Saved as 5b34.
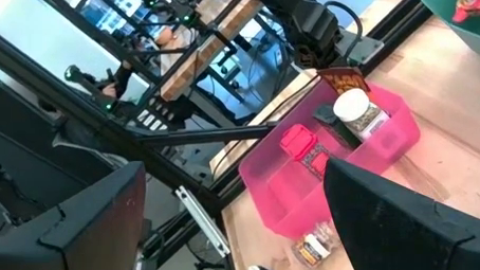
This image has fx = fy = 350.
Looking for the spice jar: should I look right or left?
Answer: right
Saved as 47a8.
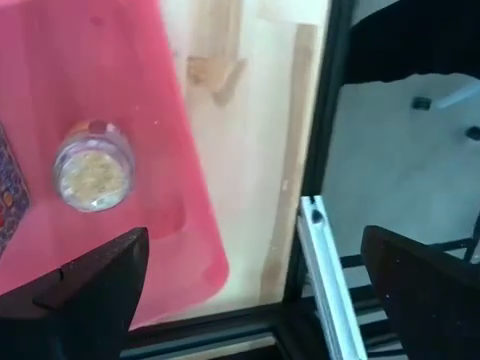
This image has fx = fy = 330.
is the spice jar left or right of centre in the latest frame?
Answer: left
